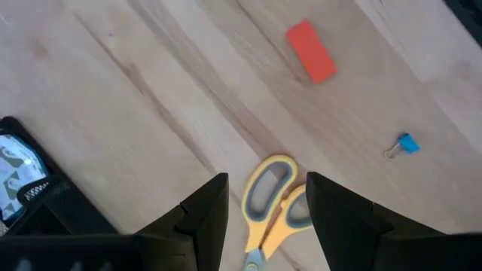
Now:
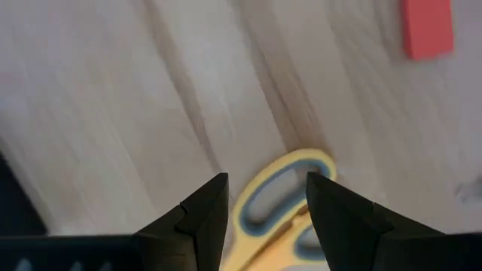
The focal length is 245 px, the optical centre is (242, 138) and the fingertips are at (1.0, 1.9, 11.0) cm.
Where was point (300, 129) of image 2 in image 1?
[265, 144]
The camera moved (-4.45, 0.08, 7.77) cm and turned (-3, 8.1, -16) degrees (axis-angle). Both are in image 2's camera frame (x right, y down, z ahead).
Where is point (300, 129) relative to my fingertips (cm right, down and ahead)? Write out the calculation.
Match in image 1: (265, 144)
Lens distortion: small
Corrected for the turn = (265, 144) rotated by (3, -8.1, 16) degrees = (230, 133)
Disparity in x = 230 - 300 = -70 px
Pixels from centre = 230 - 242 = -12 px
Depth = (focal length * move right - pixels from centre * move ahead) / disparity = (245 * (-4.45) - (-12) * 7.77) / (-70) = (-1090.25 - (-93.24)) / (-70) = -997.01 / (-70) = 14.2 cm
Right of the camera = (x - centre x) * depth / focal length = (300 - 242) * 14.2 / 245 = 3.4 cm
Down from the camera = (y - centre y) * depth / focal length = (129 - 138) * 14.2 / 245 = -0.5 cm
Offset = (right, down, depth) - fingertips = (3.4, -0.5, 14.2) - (1.0, 1.9, 11.0) = (2.4, -2.4, 3.2) cm
Between the fingers? no
